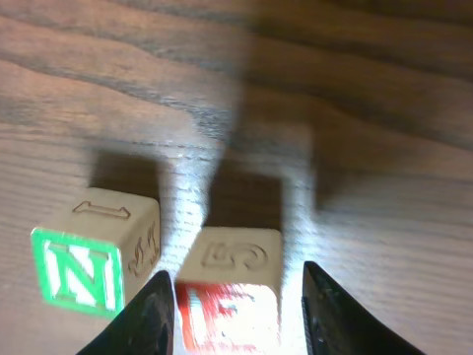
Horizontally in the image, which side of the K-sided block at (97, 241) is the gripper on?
right
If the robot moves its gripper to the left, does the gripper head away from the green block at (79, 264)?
nope
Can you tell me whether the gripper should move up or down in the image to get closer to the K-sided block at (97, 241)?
up
